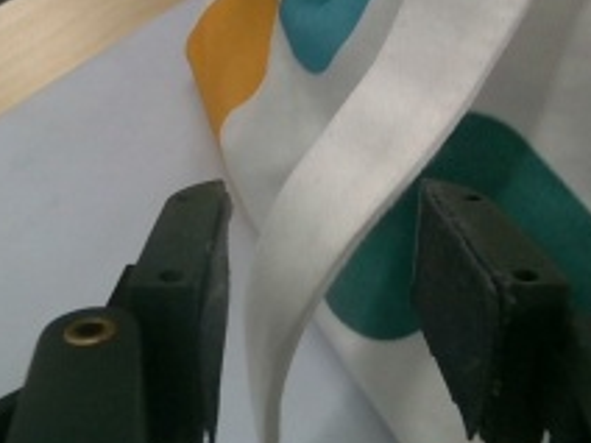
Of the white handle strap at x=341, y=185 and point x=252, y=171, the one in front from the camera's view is the white handle strap at x=341, y=185.
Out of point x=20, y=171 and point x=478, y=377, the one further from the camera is point x=20, y=171.
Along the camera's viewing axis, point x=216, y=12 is twenty-five centimetres out.
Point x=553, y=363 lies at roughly eight centimetres from the camera.
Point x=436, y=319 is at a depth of ten centimetres.
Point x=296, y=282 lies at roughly ten centimetres from the camera.
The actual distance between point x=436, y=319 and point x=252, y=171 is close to fourteen centimetres.
